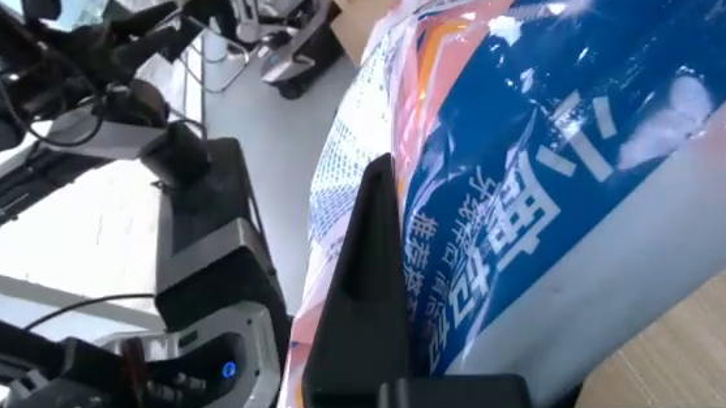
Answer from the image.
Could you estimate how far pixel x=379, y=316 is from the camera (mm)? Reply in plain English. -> The camera is 77 mm from pixel x=379, y=316.
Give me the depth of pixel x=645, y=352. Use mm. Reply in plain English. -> 337 mm.
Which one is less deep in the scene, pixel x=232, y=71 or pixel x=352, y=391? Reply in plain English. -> Closer: pixel x=352, y=391
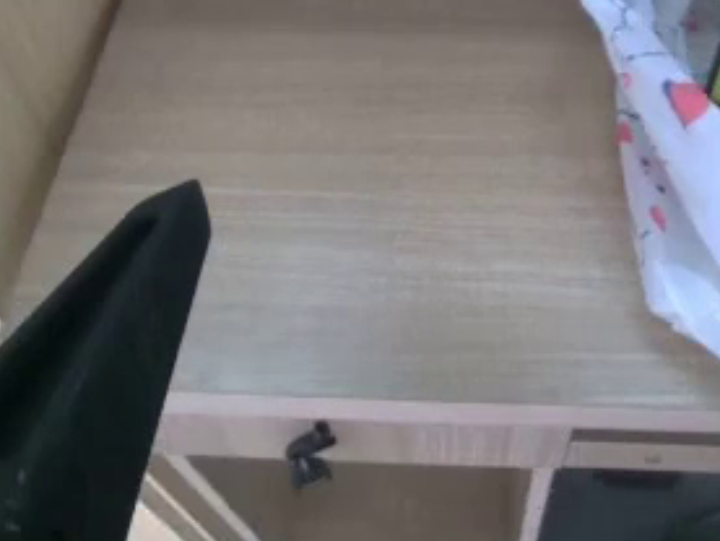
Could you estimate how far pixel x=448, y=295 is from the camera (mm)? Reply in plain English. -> The camera is 463 mm from pixel x=448, y=295.
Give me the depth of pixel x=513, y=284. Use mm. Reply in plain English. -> 462 mm.
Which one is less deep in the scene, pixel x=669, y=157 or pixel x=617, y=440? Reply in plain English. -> Closer: pixel x=669, y=157
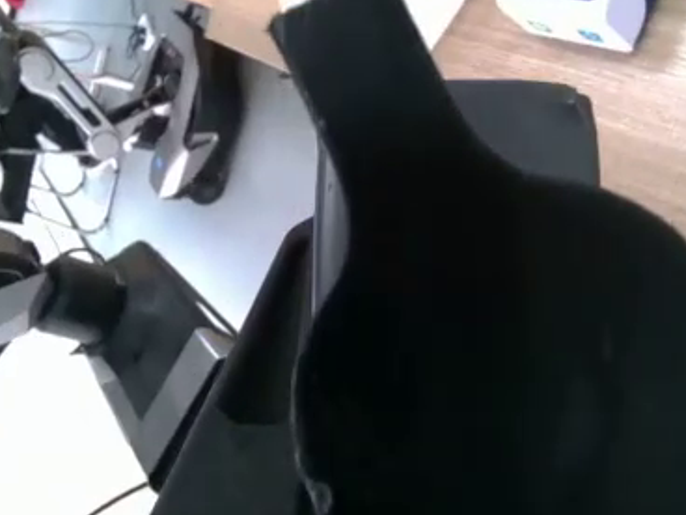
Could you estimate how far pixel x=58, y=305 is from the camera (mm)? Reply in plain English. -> The camera is 596 mm from pixel x=58, y=305.
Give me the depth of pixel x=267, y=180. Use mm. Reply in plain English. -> 2123 mm.
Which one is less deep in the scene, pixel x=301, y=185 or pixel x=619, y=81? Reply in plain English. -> Closer: pixel x=619, y=81
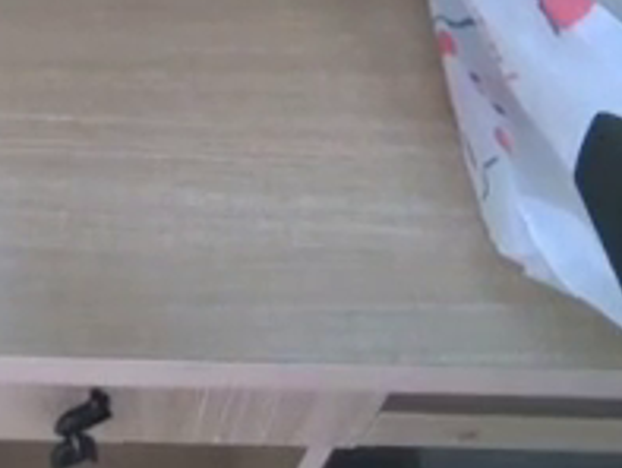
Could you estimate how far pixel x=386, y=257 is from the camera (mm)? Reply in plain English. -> The camera is 483 mm from pixel x=386, y=257.
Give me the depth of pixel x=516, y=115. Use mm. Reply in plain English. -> 496 mm.
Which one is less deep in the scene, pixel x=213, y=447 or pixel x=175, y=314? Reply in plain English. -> Closer: pixel x=175, y=314
